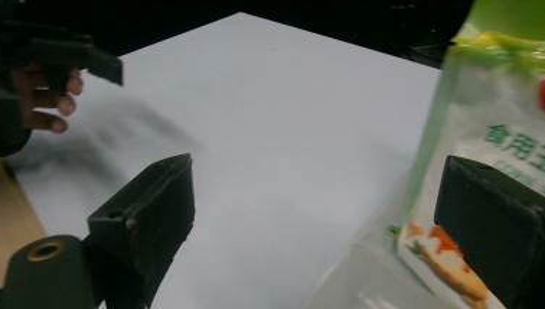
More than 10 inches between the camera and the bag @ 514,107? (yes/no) No.
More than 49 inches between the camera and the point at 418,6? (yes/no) Yes.
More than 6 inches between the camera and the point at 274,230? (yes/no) Yes.
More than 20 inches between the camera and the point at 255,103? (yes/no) No.
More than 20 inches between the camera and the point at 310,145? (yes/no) No.
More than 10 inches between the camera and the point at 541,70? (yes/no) No.
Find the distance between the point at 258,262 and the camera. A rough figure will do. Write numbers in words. Ten inches.
